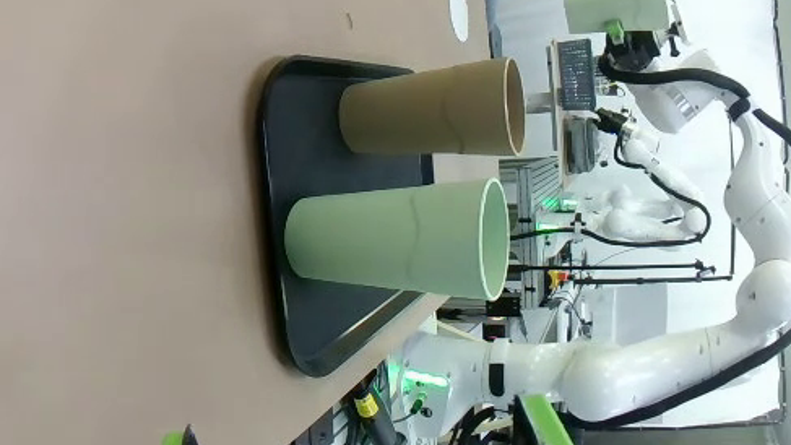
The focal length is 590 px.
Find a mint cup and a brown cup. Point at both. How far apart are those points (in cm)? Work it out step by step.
Mint cup: pixel (436, 239), depth ≈ 38.9 cm
Brown cup: pixel (465, 109), depth ≈ 46.8 cm
Offset across the image ≈ 10.5 cm
Depth offset = 46.8 − 38.9 = 7.9 cm
Total distance = √(offset across the image² + depth offset²) = √(10.5² + 7.9²) = 13.1 cm
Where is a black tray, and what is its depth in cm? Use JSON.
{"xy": [328, 319], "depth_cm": 51.6}
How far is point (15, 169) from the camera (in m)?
0.245
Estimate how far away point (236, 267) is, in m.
0.403
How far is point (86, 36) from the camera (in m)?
0.281
